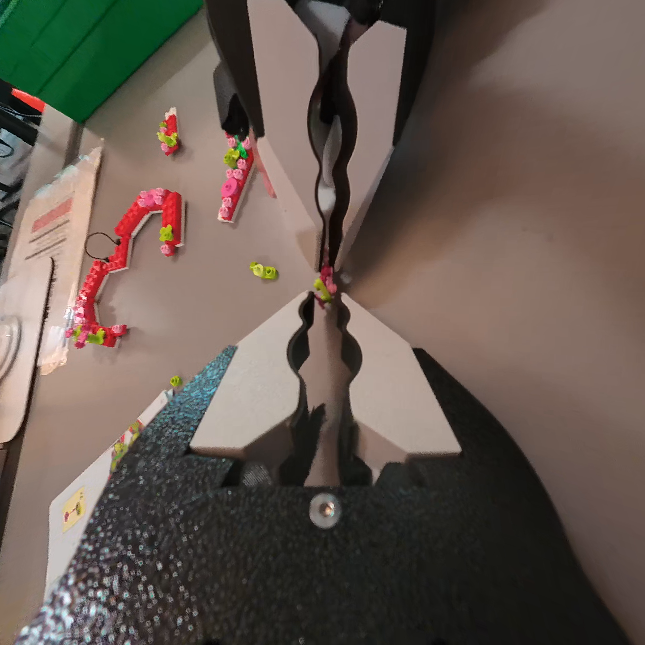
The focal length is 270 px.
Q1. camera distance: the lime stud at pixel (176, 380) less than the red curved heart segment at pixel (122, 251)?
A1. Yes

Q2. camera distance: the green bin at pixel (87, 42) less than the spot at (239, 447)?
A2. No

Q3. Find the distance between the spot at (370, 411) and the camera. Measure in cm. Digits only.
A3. 7.3

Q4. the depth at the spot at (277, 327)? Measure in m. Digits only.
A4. 0.105

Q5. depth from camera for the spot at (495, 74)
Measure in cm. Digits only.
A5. 14.6

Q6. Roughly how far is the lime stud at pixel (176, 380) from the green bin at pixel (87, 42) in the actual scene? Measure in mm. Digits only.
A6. 442

